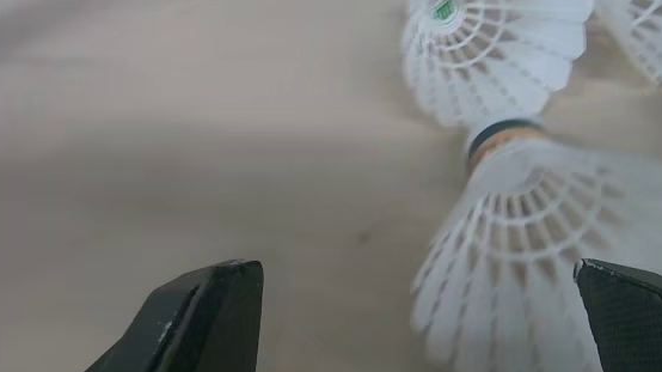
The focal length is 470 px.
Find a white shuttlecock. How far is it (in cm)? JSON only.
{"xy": [495, 37], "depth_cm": 17.7}
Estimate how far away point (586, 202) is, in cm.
13.6
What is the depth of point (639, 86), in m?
0.18
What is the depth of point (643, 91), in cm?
17.5
